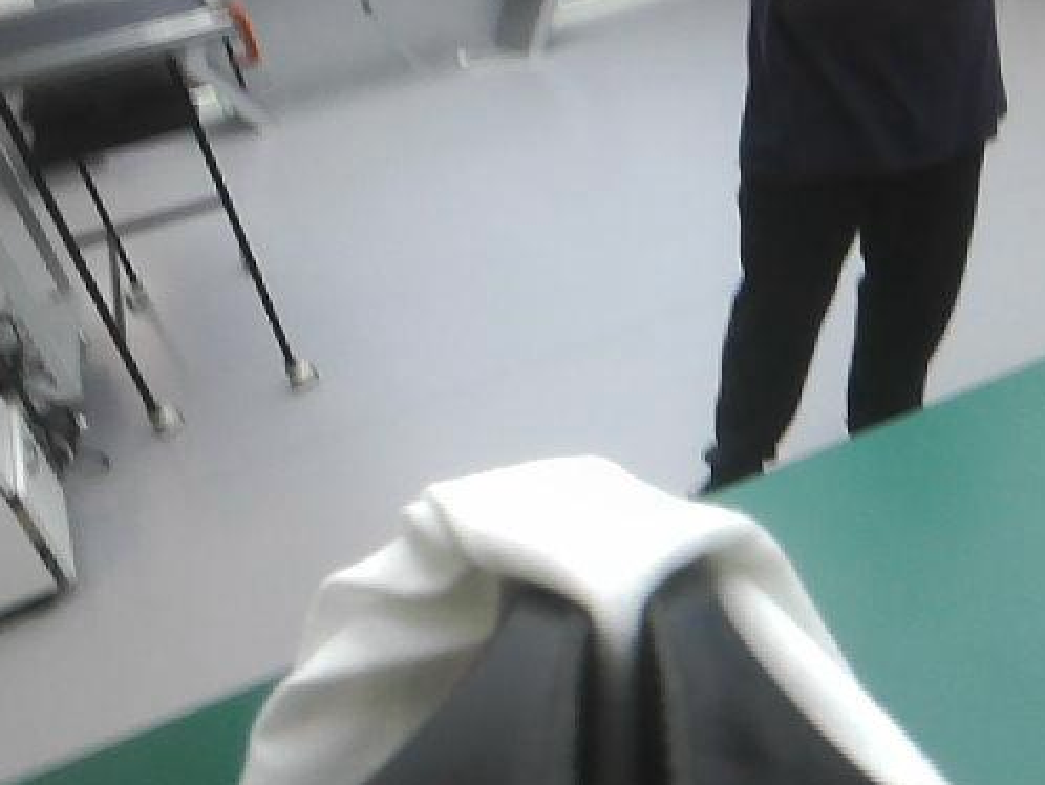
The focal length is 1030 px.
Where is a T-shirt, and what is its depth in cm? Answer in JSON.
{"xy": [876, 61], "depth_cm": 143.4}
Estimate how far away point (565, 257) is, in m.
3.08
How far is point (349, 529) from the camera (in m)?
2.14
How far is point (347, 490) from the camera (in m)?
2.26
